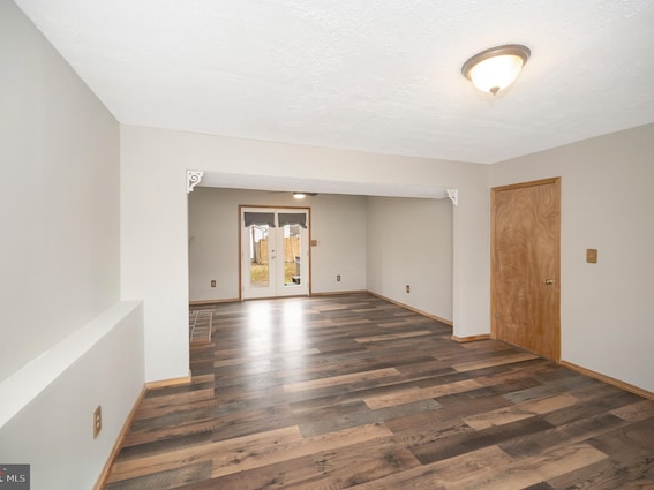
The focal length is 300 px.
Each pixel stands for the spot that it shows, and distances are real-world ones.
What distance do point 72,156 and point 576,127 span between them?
3929mm

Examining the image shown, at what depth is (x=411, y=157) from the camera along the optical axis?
3.68 meters

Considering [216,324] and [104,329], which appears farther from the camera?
[216,324]

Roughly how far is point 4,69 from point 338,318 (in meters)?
4.64

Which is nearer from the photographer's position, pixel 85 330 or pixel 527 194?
pixel 85 330

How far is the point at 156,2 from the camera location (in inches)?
47.7

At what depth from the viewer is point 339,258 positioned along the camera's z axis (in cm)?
717

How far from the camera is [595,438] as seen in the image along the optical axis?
2130 mm

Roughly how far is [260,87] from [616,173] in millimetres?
3337

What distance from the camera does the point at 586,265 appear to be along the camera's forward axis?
3.13m

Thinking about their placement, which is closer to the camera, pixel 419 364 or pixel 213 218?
pixel 419 364

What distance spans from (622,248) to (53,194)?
440 cm

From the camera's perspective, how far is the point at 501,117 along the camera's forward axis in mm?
2463

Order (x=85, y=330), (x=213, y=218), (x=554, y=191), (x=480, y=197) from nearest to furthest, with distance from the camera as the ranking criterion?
(x=85, y=330) < (x=554, y=191) < (x=480, y=197) < (x=213, y=218)

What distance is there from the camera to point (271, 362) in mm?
3306

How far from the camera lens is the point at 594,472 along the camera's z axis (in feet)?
6.02

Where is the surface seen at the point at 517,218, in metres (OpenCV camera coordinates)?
(2.37, -0.33, 3.77)

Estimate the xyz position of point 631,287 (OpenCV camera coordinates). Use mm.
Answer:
(2778, 391, 2786)

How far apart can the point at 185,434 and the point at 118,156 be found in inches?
91.0

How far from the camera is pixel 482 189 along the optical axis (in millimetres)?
4062

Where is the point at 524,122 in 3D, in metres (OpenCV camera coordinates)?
(1.69, -1.05, 2.60)

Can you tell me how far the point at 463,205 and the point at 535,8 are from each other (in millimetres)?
2881

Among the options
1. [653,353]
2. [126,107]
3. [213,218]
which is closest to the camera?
[126,107]
